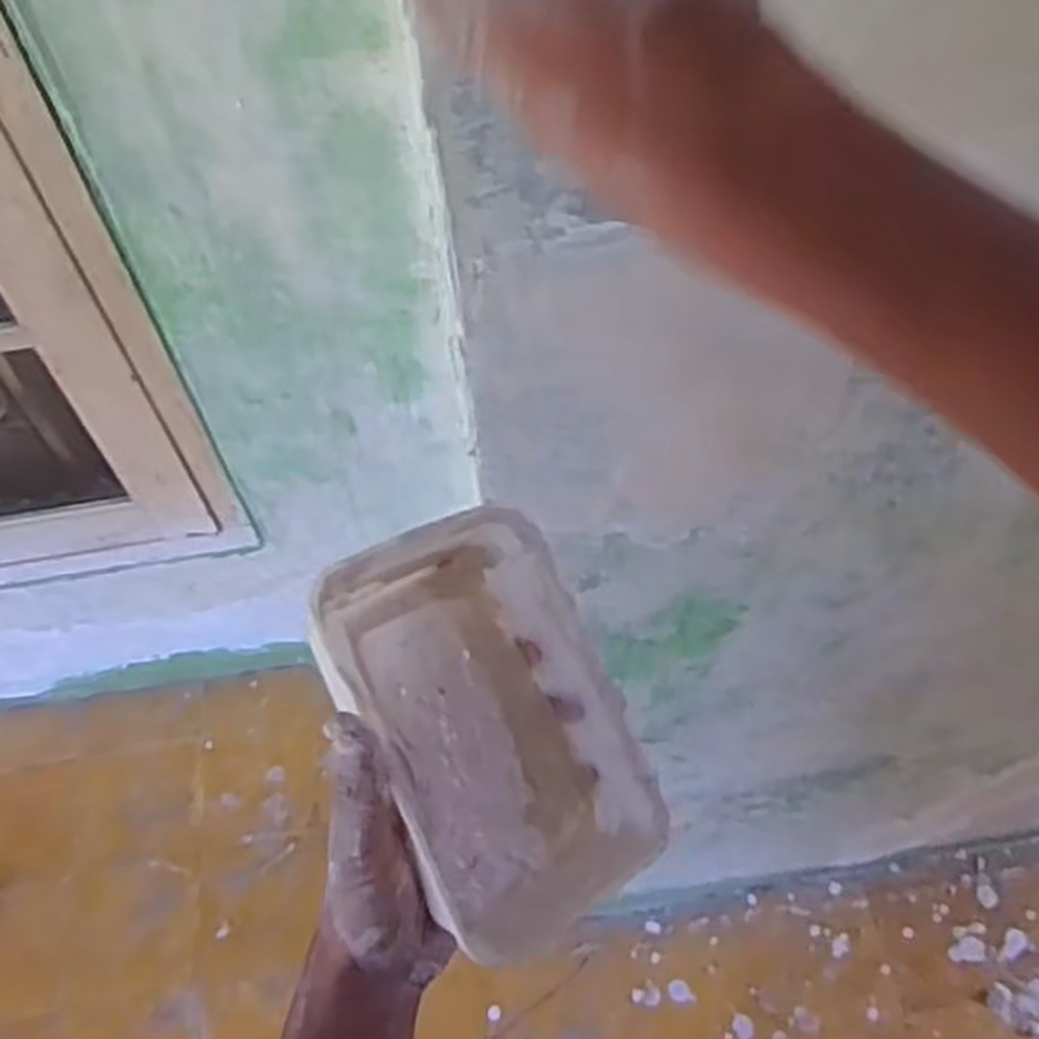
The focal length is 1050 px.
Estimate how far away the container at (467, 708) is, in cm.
45.2
